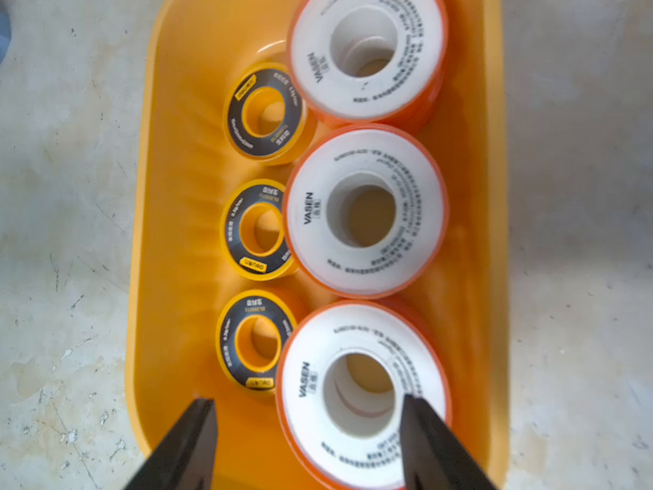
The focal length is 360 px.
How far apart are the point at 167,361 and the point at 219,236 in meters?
0.068

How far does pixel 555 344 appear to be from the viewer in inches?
7.32

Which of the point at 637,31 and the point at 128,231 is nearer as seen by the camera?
the point at 637,31

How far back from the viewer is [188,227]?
195 mm

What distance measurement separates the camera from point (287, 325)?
0.193 m

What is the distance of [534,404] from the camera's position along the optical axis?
0.615 feet

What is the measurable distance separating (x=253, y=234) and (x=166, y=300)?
0.058 metres

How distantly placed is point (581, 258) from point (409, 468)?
5.44 inches

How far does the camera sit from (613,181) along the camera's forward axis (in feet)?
0.594

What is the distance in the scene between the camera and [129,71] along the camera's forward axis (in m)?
0.256

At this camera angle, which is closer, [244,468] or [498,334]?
[498,334]

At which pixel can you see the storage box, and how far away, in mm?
[151,212], 173 mm

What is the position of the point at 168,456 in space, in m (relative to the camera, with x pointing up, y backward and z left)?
(-0.040, -0.073, 0.032)

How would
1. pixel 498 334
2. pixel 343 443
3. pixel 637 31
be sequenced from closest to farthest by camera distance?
pixel 498 334, pixel 343 443, pixel 637 31

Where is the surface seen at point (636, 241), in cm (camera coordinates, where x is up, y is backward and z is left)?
(0.2, -17.9, -14.0)

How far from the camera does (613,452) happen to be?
180 millimetres

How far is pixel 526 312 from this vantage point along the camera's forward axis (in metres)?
0.189
